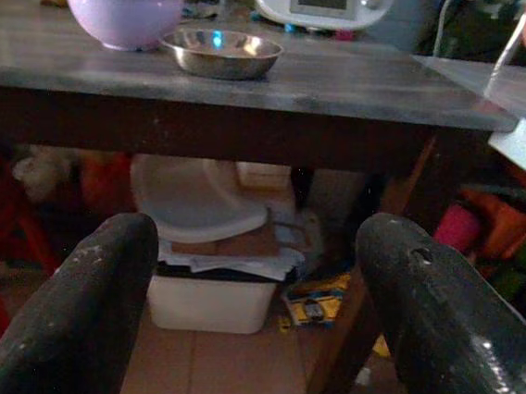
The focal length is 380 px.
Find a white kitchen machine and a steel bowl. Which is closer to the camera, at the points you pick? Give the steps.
White kitchen machine: pixel (333, 10), depth ≈ 73.5 cm
Steel bowl: pixel (232, 60), depth ≈ 38.6 cm
Comparison: 38.6 < 73.5
Closer to the camera: steel bowl
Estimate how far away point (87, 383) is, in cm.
6.3
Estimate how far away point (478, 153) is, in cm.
44.7
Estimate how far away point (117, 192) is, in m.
0.95
